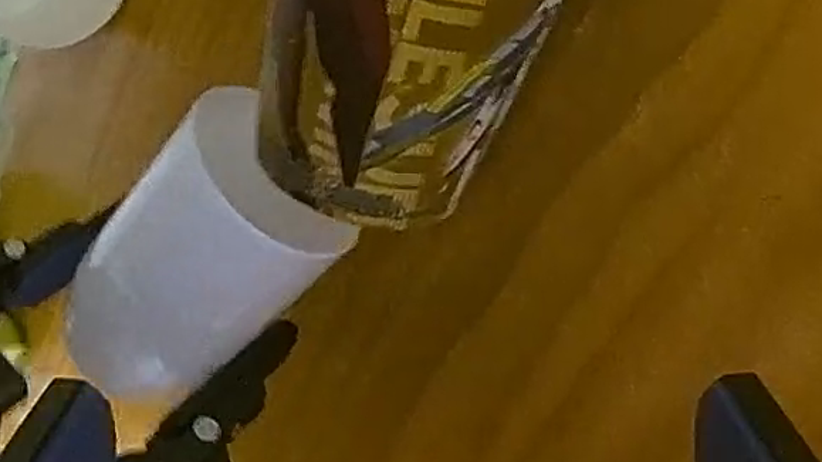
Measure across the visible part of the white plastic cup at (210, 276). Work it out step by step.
True span ~ 5.1 cm
Edges: (130, 192), (261, 330)
Span in the image = sqrt((261 - 130)**2 + (330 - 192)**2) = 190 px
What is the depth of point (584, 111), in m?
0.209
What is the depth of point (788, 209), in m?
0.175
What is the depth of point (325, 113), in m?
0.186
